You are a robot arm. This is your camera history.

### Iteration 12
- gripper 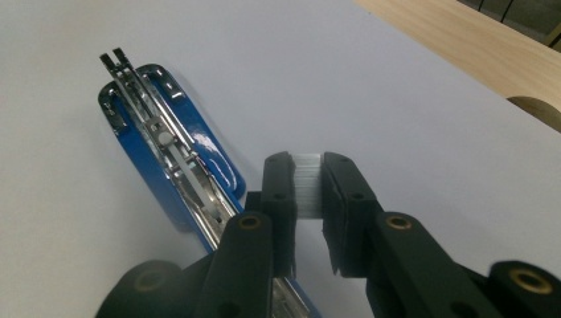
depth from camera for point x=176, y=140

16.6 centimetres

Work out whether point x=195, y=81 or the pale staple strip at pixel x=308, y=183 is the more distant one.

point x=195, y=81

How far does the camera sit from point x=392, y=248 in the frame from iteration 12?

6.1 centimetres


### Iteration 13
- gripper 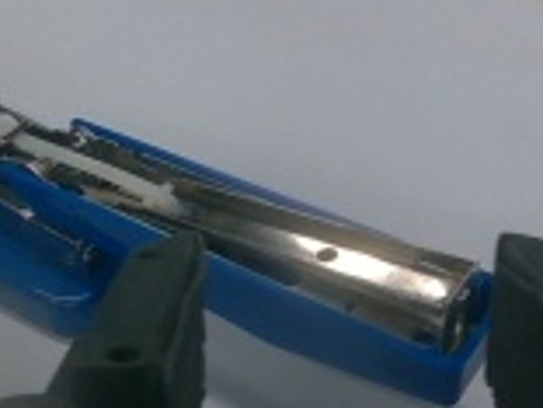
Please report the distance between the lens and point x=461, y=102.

24.5 centimetres

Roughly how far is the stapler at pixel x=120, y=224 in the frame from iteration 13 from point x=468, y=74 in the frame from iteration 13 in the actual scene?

14.9 centimetres

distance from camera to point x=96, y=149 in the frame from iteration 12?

20.4 centimetres


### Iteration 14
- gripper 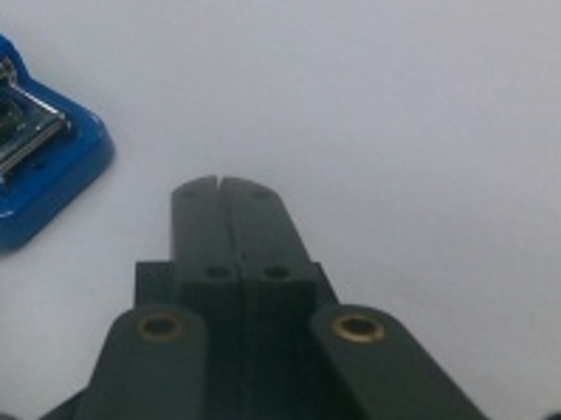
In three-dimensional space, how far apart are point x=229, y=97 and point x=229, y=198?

9.6 centimetres

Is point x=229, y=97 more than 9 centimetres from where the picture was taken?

yes

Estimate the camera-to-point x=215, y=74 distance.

19.3 centimetres

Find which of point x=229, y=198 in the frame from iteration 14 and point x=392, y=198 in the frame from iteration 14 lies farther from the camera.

point x=392, y=198 in the frame from iteration 14

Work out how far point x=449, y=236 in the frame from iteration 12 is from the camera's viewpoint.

16.0 centimetres


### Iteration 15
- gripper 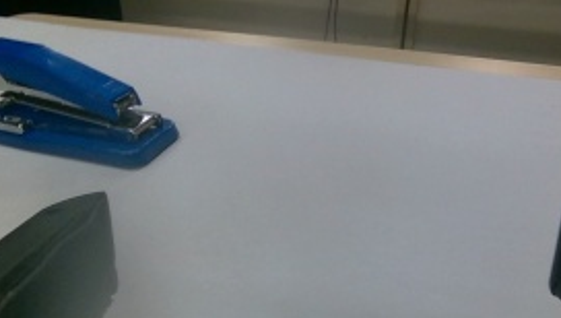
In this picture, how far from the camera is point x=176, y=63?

41.7 centimetres

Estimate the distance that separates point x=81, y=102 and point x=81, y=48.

21.9 centimetres

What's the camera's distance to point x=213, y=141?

29.1 centimetres

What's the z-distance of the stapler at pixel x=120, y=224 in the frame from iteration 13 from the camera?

15.8 centimetres

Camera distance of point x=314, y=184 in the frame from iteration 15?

24.7 centimetres

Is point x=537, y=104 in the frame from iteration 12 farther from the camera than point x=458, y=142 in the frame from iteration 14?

yes

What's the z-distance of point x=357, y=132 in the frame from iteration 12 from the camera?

19.6 centimetres

